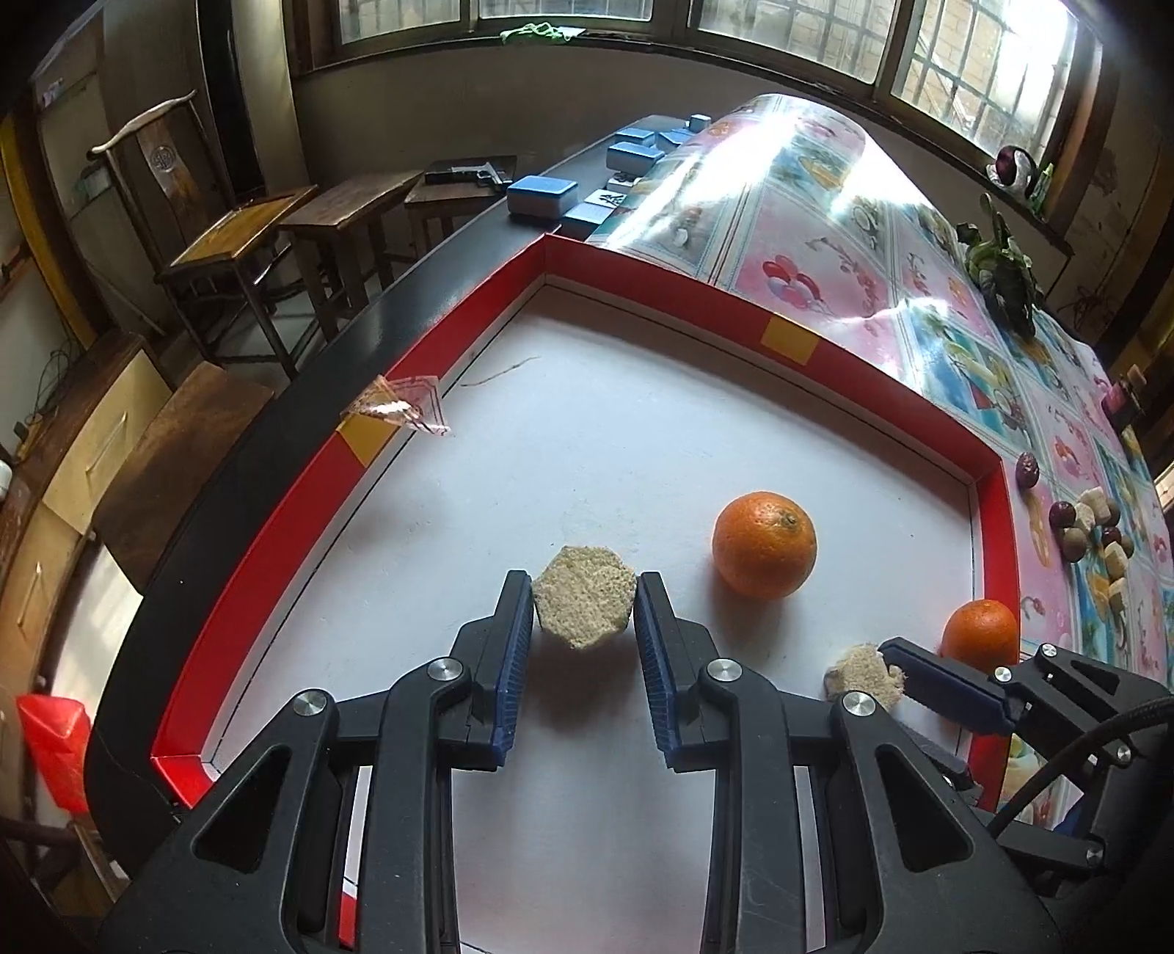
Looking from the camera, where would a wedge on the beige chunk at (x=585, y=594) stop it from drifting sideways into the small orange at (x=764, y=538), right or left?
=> Right
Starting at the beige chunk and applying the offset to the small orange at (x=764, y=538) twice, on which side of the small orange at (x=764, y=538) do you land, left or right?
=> Right
